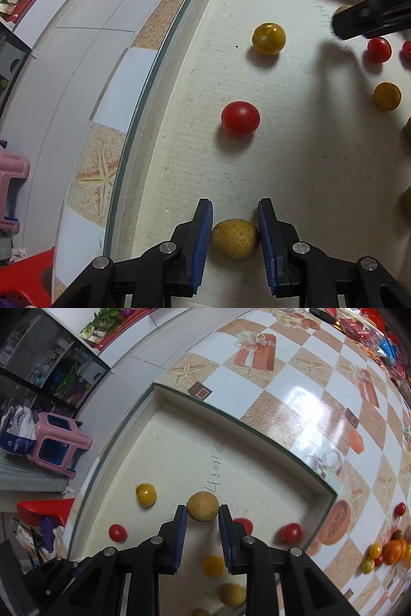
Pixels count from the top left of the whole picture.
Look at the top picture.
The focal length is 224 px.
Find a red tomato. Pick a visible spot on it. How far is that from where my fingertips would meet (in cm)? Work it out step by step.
Where the fingertips would meet: at (235, 206), depth ≈ 13.1 cm
Red tomato: at (240, 119), depth ≈ 12.0 cm
Forward = object depth − fingertip depth = 12.0 − 13.1 = -1.1 cm
Right of the fingertips ≈ 0.3 cm
Down from the fingertips ≈ -5.0 cm
Total distance = √(forward² + right² + down²) = √((-1.1)² + 0.3² + (-5.0)²) = 5.1 cm
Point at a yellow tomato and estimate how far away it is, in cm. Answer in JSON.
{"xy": [268, 38], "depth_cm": 13.3}
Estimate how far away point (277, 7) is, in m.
0.160
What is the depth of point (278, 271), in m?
0.070
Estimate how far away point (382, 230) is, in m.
0.127
